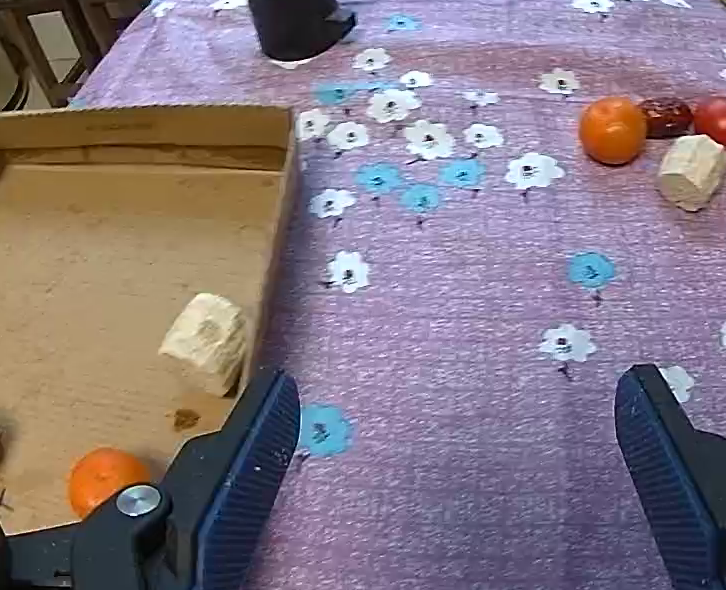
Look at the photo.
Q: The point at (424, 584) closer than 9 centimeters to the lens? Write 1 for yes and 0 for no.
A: 0
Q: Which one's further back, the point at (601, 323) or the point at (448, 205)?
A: the point at (448, 205)
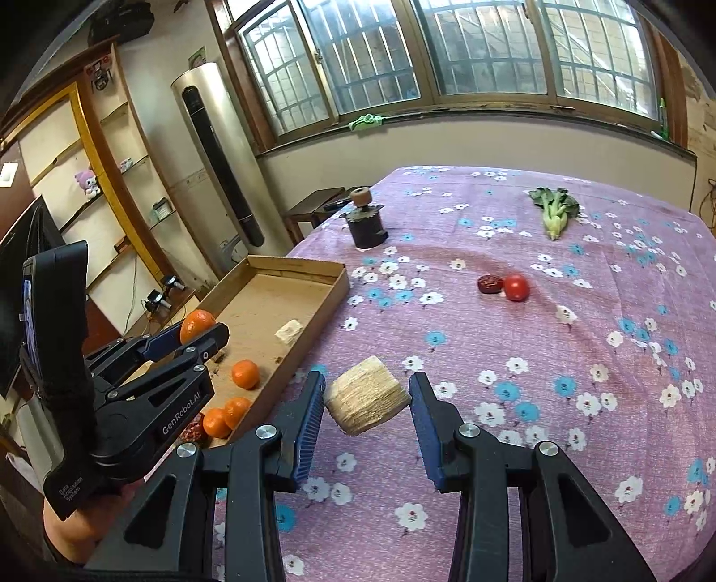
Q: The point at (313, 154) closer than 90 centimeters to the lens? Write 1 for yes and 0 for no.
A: 0
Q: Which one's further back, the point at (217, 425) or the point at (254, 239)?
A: the point at (254, 239)
